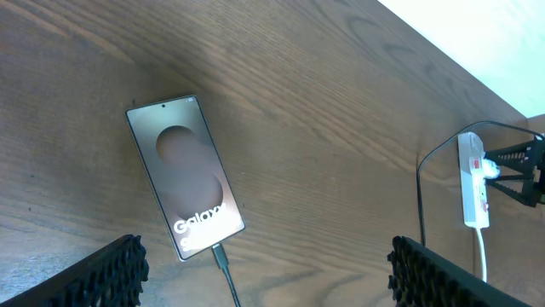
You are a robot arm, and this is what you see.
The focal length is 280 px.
**Question:** If the white adapter block at (x=479, y=169) were turned to face away from the phone, which way would it face in the image, left or right?
(A) left
(B) right
**Answer:** (B) right

**Question:** Sweeping your eyes across from the right edge, would the white adapter block at (x=479, y=169) be seen after or before the midpoint?
(A) after
(B) before
**Answer:** (B) before

**Question:** Would the phone need a longer hook than the white adapter block at (x=479, y=169) to pull it in to the camera?
(A) no
(B) yes
**Answer:** (A) no

**Question:** If you covered the right half of this photo with your hand, would most of the phone still be visible?
(A) yes
(B) no
**Answer:** (A) yes

**Question:** Suppose you list the objects from nearest to farthest relative to the camera. Is the white adapter block at (x=479, y=169) listed later than the phone?
(A) yes
(B) no
**Answer:** (A) yes

